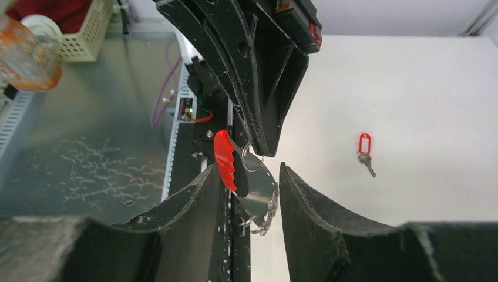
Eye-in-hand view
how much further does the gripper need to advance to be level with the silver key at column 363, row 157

I'd say 22.3 centimetres.

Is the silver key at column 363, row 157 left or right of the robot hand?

That's right.

